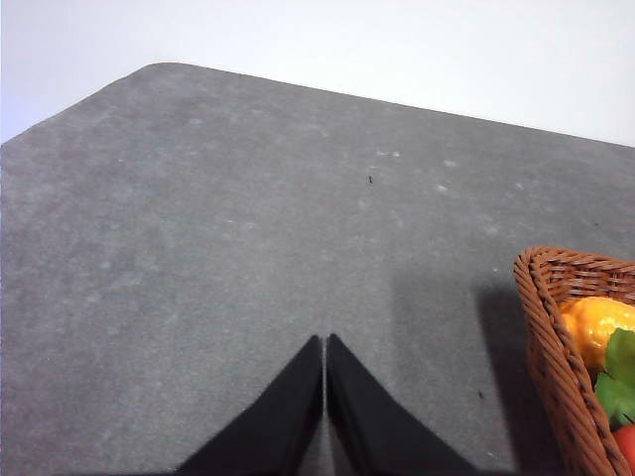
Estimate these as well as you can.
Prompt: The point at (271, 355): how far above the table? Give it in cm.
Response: Its height is 0.0cm.

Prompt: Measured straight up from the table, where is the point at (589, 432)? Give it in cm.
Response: Its height is 6.6cm.

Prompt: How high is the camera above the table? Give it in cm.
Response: The camera is at 21.5cm.

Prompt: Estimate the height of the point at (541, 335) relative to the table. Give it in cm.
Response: Its height is 6.3cm.

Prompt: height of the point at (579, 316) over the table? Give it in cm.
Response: It's 5.6cm up.

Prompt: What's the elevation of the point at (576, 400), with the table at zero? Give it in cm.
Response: Its height is 6.7cm.

